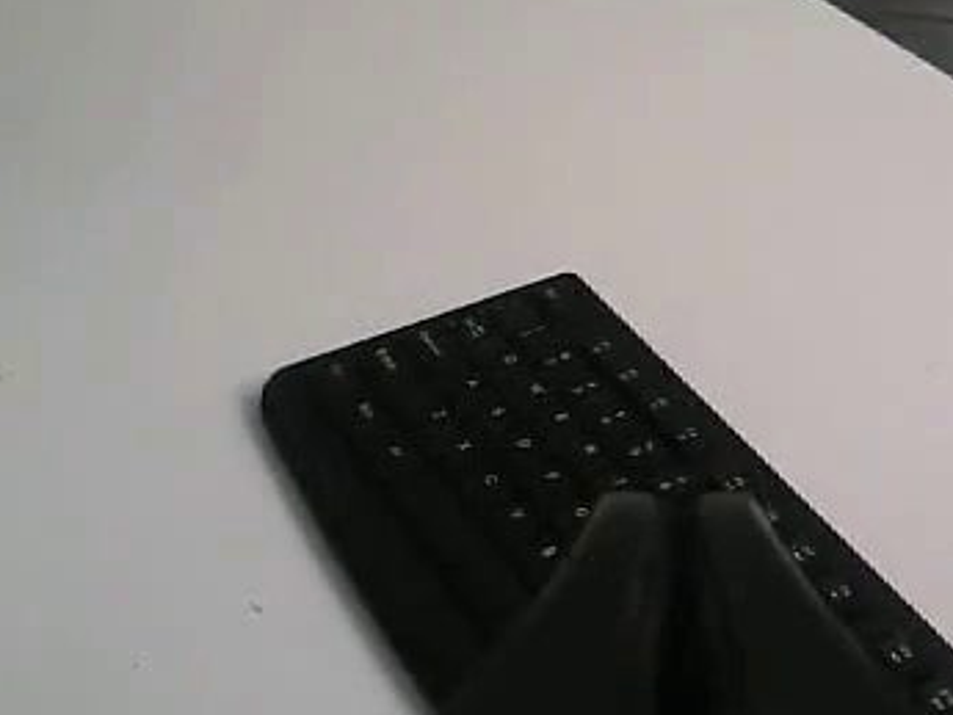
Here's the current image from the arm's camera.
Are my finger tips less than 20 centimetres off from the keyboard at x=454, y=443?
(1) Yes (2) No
(2) No
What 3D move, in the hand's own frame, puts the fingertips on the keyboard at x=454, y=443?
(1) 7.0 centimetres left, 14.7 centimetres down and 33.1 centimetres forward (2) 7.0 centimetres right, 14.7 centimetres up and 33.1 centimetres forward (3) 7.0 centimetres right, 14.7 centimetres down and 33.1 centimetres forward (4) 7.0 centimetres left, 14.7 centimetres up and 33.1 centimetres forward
(1) 7.0 centimetres left, 14.7 centimetres down and 33.1 centimetres forward
